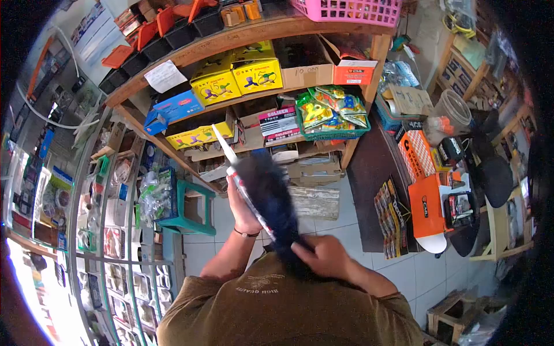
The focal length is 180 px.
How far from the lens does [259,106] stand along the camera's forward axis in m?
0.876

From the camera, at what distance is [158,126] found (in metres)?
0.621

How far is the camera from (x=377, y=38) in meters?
0.357

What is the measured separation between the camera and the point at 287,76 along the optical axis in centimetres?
53.1

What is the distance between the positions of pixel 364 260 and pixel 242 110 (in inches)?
53.94

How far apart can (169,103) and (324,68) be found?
564 millimetres

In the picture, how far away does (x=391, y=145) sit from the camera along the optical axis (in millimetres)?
614

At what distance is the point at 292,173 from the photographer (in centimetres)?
120.4

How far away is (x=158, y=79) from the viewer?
0.405m

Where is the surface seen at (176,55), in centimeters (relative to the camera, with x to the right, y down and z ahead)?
(-25.8, -33.1, 35.2)

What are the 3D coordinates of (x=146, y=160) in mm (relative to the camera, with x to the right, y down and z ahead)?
(-1036, -132, 1219)

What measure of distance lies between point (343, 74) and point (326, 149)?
585mm

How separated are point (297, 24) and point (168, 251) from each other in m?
1.562

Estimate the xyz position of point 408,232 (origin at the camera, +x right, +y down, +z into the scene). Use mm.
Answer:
(532, 215, 501)

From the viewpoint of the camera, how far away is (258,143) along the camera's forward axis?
32.63 inches

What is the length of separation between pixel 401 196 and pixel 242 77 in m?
0.763

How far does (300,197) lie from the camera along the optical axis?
1.144 m

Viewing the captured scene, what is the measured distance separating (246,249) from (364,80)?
663 millimetres
